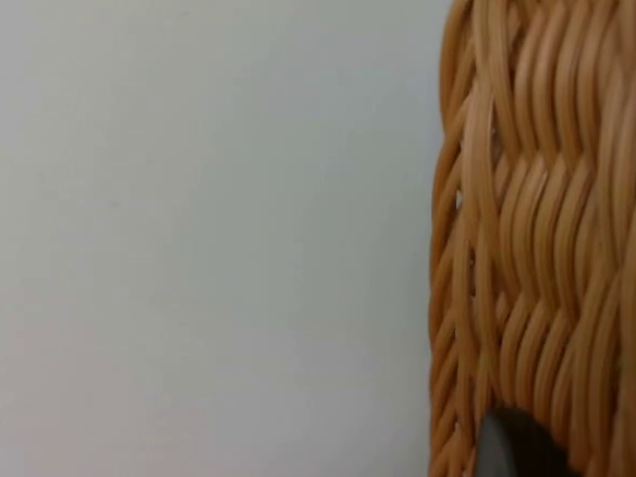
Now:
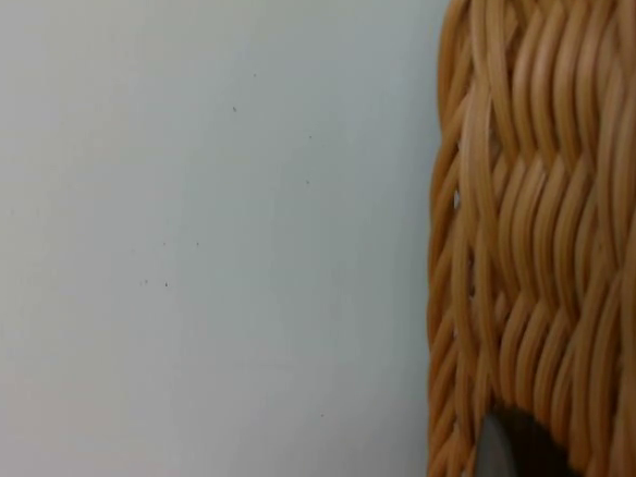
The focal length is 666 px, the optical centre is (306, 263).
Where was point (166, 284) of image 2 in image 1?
[133, 210]
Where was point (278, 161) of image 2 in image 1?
[263, 87]
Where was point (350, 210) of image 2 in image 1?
[343, 150]
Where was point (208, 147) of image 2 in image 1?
[185, 64]
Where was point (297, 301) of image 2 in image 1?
[281, 244]
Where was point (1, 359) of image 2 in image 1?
out of view
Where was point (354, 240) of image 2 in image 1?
[347, 183]
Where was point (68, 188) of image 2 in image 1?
[25, 93]
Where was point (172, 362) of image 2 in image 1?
[138, 297]
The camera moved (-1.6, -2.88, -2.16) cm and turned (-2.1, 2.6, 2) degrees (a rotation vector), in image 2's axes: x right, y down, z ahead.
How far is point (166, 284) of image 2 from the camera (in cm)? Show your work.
Match in image 1: (133, 210)
Lens distortion: small
Without the rotation = (133, 210) rotated by (2.1, -2.6, -2) degrees = (97, 191)
Shift in y = 191 - 284 = -93 px
Pixels from centre = 191 - 263 = -72 px
Depth = (focal length * move down - pixels from centre * move ahead) / shift = (666 * (-2.88) - (-72) * (-2.16)) / (-93) = (-1918.08 - 155.52) / (-93) = -2073.6 / (-93) = 22.3 cm
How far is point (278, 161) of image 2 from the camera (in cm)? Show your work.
Match in image 1: (263, 87)
Lens distortion: small
Without the rotation = (263, 87) rotated by (2.1, -2.6, -2) degrees = (225, 62)
Shift in y = 62 - 161 = -99 px
Pixels from centre = 62 - 263 = -201 px
Depth = (focal length * move down - pixels from centre * move ahead) / shift = (666 * (-2.88) - (-201) * (-2.16)) / (-99) = (-1918.08 - 434.16) / (-99) = -2352.24 / (-99) = 23.8 cm
